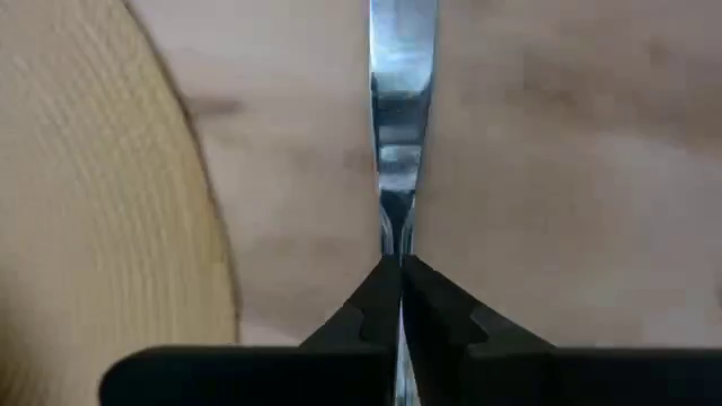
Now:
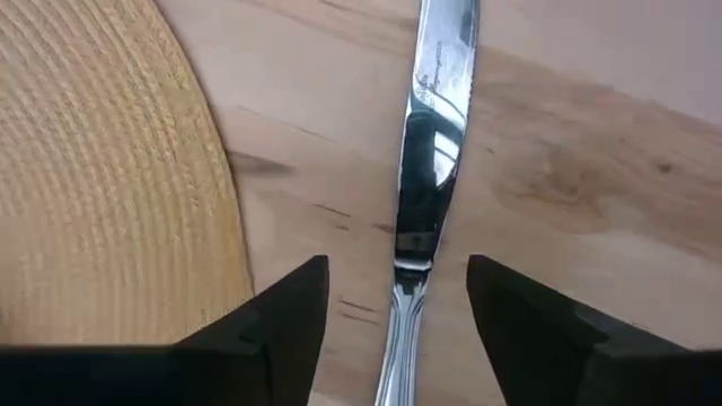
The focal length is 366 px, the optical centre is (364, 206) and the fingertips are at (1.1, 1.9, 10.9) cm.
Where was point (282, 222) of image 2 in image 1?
[249, 167]
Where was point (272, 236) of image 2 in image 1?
[240, 180]
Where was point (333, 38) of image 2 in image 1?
out of view
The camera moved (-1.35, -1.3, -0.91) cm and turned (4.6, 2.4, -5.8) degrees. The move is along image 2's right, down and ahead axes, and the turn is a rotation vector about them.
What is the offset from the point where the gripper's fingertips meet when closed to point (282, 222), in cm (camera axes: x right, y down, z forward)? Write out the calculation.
In image 1: (249, 167)
Lens distortion: small
Without the rotation = (249, 167) rotated by (-4.6, -2.4, 5.8) degrees = (236, 184)
Parallax in x = 236 - 282 = -46 px
Pixels from centre = 236 - 364 = -128 px
Depth = (focal length × move right - pixels from centre × move ahead) / parallax = (366 × (-1.35) - (-128) × (-0.91)) / (-46) = (-494.1 - 116.48) / (-46) = -610.58 / (-46) = 13.3 cm
Right of the camera = (x - centre x) × depth / focal length = (282 - 364) × 13.3 / 366 = -3.0 cm
Down from the camera = (y - centre y) × depth / focal length = (222 - 206) × 13.3 / 366 = 0.6 cm
From the fingertips = (right, down, depth) - fingertips = (-3.0, 0.6, 13.3) - (1.1, 1.9, 10.9) = (-4.1, -1.3, 2.4) cm
If I closed now, would that point be between the fingertips? no
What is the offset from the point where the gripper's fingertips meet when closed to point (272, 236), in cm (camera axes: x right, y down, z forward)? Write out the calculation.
In image 1: (240, 180)
Lens distortion: small
Without the rotation = (240, 180) rotated by (-4.6, -2.4, 5.8) degrees = (225, 196)
Parallax in x = 225 - 272 = -47 px
Pixels from centre = 225 - 364 = -139 px
Depth = (focal length × move right - pixels from centre × move ahead) / parallax = (366 × (-1.35) - (-139) × (-0.91)) / (-47) = (-494.1 - 126.49) / (-47) = -620.59 / (-47) = 13.2 cm
Right of the camera = (x - centre x) × depth / focal length = (272 - 364) × 13.2 / 366 = -3.3 cm
Down from the camera = (y - centre y) × depth / focal length = (236 - 206) × 13.2 / 366 = 1.1 cm
From the fingertips = (right, down, depth) - fingertips = (-3.3, 1.1, 13.2) - (1.1, 1.9, 10.9) = (-4.4, -0.8, 2.3) cm
If I closed now, would that point be between the fingertips? no
